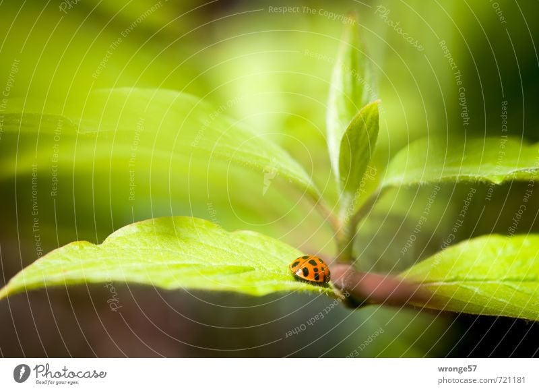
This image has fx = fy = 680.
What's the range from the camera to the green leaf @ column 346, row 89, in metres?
Somewhere near 0.107m.
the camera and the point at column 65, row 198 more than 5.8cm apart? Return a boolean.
true
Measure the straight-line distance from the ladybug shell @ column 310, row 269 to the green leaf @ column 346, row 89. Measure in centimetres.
About 2.9cm, straight-line.
